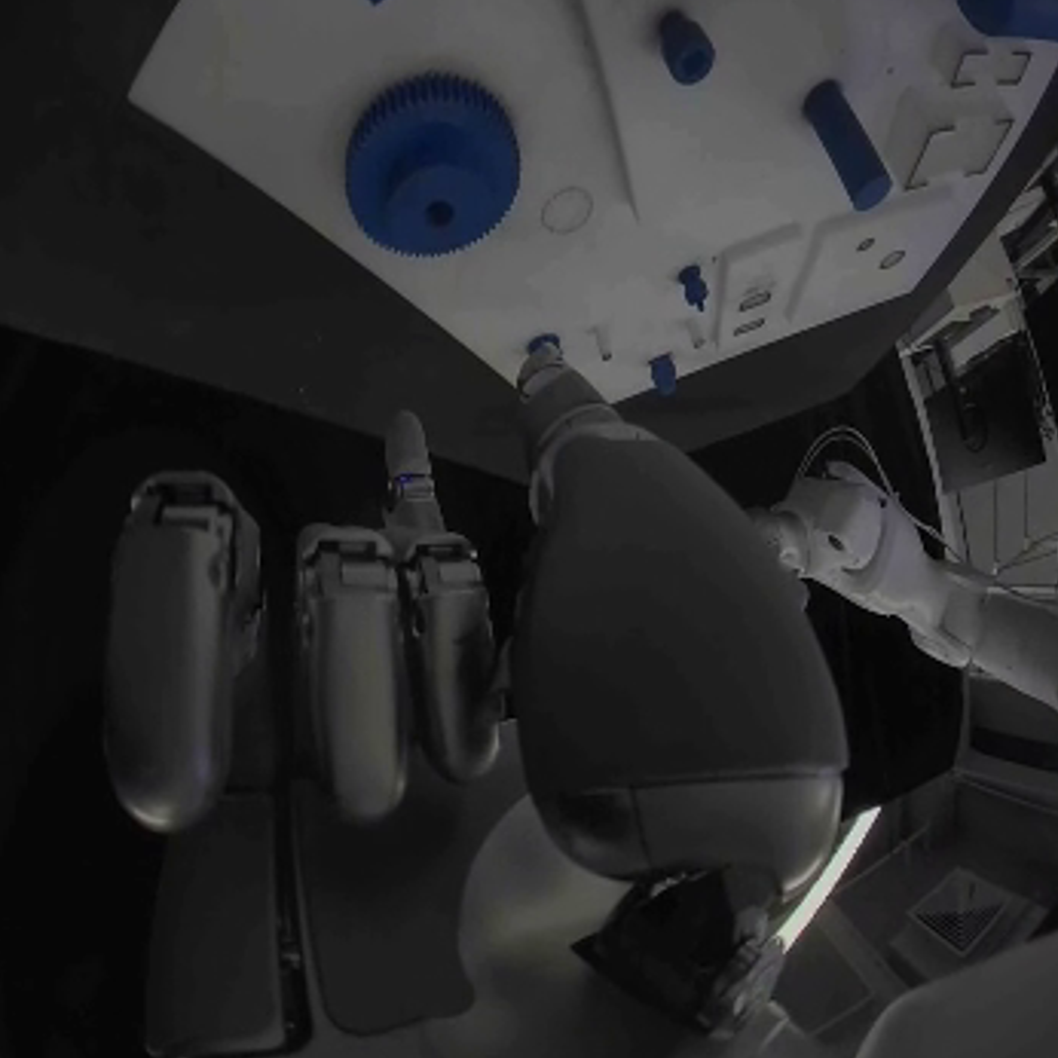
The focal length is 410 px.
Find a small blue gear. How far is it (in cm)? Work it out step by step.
Position in the image: (435, 160)
Edges: (432, 74), (432, 255)
Span in pixels = 255 - 74 = 181 px
Physical span ≈ 5.1 cm
Distance = focal length * physical span / span in pixels = 410 * 5.1 / 181 = 11.6 cm
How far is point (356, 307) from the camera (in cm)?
19.3
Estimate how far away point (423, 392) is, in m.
0.29
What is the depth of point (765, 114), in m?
0.11
